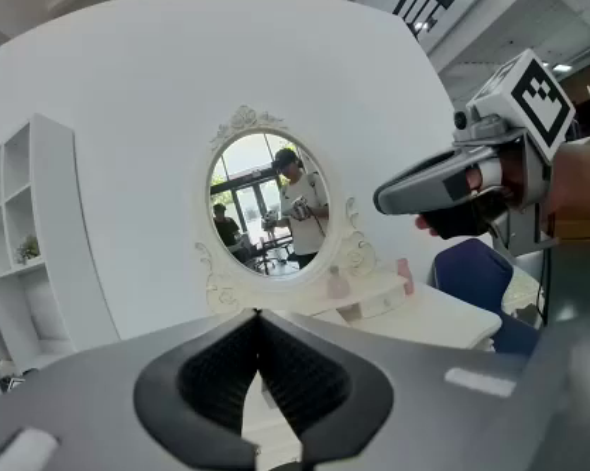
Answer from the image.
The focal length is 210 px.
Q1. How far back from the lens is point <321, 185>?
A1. 0.798 m

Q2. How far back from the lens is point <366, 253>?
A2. 0.804 m

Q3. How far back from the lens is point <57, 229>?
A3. 0.525 m

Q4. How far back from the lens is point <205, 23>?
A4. 0.646 m

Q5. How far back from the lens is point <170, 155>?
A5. 0.697 m

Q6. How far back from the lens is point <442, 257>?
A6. 0.876 m

